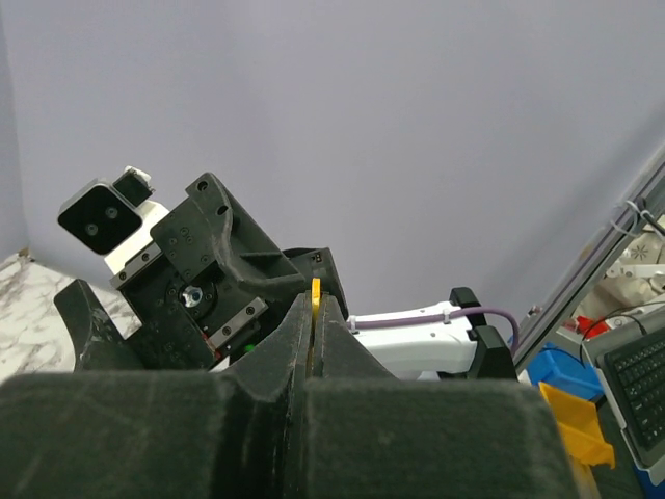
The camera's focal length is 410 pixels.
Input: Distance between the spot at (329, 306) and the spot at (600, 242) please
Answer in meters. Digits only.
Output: 0.656
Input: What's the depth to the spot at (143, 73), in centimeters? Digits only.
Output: 65.5
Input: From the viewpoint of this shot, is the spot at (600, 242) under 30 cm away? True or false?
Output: False
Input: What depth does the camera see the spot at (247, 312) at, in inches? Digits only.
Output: 10.5
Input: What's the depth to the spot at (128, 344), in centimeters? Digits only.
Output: 25.4
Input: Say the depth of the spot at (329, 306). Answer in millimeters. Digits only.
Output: 131
